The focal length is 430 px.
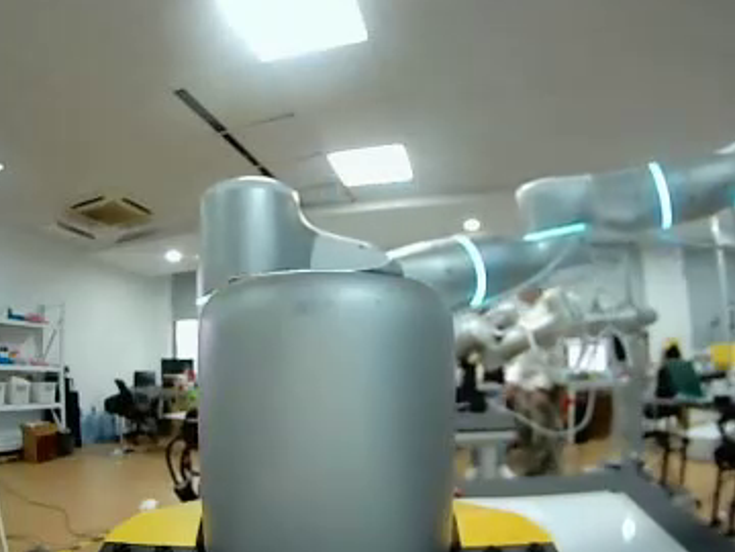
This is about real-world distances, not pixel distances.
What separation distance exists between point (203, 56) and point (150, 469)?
3.569m

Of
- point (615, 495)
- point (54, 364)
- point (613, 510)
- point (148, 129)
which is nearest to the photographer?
point (613, 510)

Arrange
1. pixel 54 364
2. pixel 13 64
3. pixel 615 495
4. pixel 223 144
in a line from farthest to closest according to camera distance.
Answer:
1. pixel 54 364
2. pixel 223 144
3. pixel 13 64
4. pixel 615 495

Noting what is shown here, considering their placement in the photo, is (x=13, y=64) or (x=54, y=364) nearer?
(x=13, y=64)

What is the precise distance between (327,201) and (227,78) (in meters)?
1.985

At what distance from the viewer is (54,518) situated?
185.6 cm

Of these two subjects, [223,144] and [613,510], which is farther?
[223,144]

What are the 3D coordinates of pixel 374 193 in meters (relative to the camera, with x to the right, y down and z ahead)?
(0.073, -0.783, 4.046)

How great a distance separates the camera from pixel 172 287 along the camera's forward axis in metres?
5.773

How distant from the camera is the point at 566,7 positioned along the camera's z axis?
5.712 ft

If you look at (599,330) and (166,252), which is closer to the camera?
(599,330)

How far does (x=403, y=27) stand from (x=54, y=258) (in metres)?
4.585

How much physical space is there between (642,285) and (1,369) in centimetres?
722.0

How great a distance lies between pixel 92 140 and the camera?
2587 mm

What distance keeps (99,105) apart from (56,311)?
3074 mm

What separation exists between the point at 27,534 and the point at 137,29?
9.251 feet

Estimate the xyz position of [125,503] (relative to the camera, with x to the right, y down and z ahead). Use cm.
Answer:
(-169.7, 158.0, 238.8)

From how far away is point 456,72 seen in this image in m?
2.371

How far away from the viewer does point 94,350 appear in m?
4.512

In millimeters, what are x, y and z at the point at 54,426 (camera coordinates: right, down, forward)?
(-3248, 1493, 3429)

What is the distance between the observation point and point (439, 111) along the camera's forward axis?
9.095 feet

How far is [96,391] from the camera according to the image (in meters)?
4.399

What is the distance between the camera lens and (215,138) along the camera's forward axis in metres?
2.891
